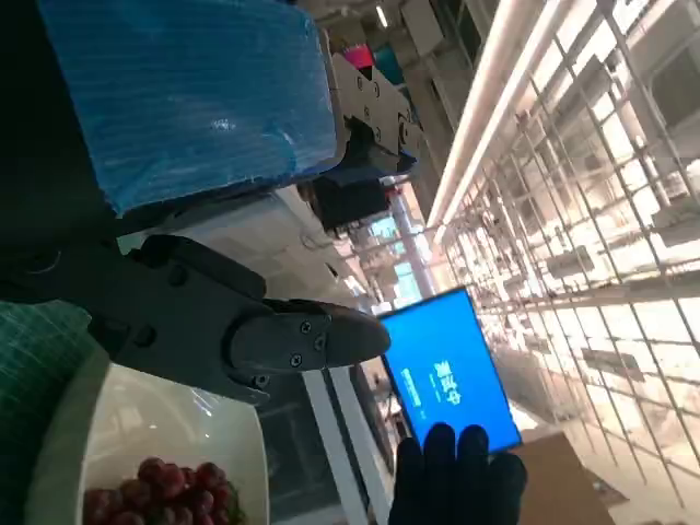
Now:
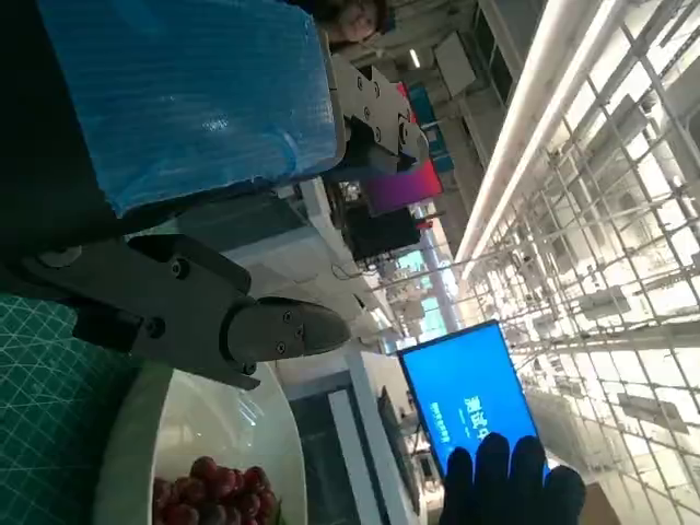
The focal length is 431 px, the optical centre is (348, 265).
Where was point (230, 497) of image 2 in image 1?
[180, 496]
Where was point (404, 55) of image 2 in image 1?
[370, 13]
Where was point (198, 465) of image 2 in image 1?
[145, 466]
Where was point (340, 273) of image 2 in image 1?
[310, 244]
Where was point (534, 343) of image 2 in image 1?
[504, 304]
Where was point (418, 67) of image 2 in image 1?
[385, 26]
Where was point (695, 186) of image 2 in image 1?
[656, 146]
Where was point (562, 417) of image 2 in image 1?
[531, 371]
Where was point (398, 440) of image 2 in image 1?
[372, 406]
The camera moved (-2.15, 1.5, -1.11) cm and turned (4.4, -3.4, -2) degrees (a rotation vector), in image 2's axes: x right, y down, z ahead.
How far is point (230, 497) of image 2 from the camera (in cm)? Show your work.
Same point in image 1: (180, 496)
Lens distortion: small
Without the rotation = (180, 496) rotated by (-4.4, 3.4, 2) degrees = (193, 529)
Parallax in x = 193 − 230 = -37 px
Pixels from centre = 193 − 348 = -155 px
Depth = (focal length × move right − pixels from centre × move ahead) / parallax = (431 × (-2.15) − (-155) × (-1.11)) / (-37) = (-926.65 − 172.05) / (-37) = -1098.7 / (-37) = 29.7 cm
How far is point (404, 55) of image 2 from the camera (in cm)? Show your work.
Same point in image 1: (370, 13)
Lens distortion: small
Without the rotation = (370, 13) rotated by (-4.4, 3.4, 2) degrees = (402, 56)
Parallax in x = 402 − 404 = -2 px, too small to triangulate
Depth ≈ 488.0 cm
